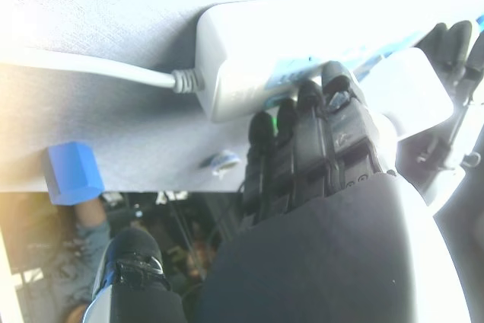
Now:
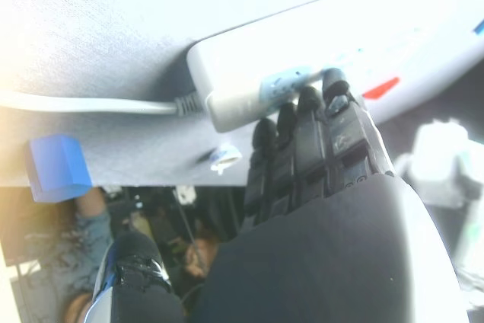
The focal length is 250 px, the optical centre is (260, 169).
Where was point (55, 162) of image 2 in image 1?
[72, 167]
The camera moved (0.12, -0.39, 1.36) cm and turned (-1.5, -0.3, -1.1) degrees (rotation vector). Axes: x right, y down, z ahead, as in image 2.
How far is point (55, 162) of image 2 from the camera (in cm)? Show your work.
Match in image 1: (72, 167)
Lens distortion: small
Without the rotation = (72, 167) rotated by (1.5, 0.3, 1.1) degrees = (74, 157)
Shift in x = 74 − 55 = 19 px
Pixels from centre = 74 − 260 = -186 px
Depth = (focal length × move right − pixels from centre × move ahead) / shift = (250 × 0.12 − (-186) × 1.36) / 19 = (30 − (-252.96)) / 19 = 282.96 / 19 = 14.9 cm
